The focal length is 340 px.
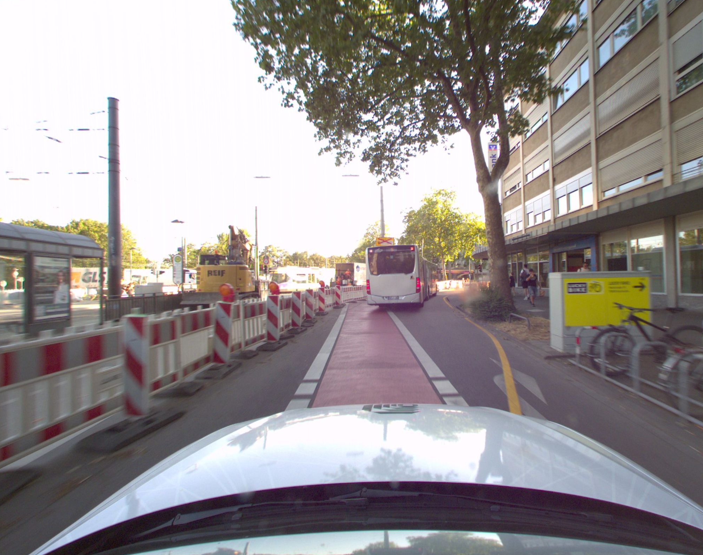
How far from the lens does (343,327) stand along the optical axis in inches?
429

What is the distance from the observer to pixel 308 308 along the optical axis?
39.8 feet

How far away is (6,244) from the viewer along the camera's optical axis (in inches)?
364

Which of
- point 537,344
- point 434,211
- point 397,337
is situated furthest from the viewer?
point 434,211

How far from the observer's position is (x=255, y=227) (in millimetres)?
32207

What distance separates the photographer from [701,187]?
6.96 metres

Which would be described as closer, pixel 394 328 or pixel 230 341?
pixel 230 341

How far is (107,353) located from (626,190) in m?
16.3

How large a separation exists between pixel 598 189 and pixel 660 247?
3.87 metres

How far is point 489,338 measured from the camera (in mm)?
8368

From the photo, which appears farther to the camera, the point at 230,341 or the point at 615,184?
the point at 615,184

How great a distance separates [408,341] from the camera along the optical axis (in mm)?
8165

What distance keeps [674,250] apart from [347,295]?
15438mm

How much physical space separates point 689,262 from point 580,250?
24.4ft

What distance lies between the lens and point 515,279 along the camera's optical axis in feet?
68.3

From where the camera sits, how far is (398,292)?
15.0 meters

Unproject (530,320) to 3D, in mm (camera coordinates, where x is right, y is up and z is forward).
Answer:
(5617, -1333, 10143)

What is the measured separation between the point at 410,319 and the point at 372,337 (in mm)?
4091

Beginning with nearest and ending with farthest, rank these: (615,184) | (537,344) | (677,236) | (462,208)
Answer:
(537,344) → (677,236) → (615,184) → (462,208)

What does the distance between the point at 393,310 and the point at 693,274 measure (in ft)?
36.5

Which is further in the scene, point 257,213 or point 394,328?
point 257,213

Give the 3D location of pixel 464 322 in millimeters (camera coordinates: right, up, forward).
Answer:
(3829, -1514, 11128)

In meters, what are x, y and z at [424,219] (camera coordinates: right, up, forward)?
(9.89, 7.55, 44.39)
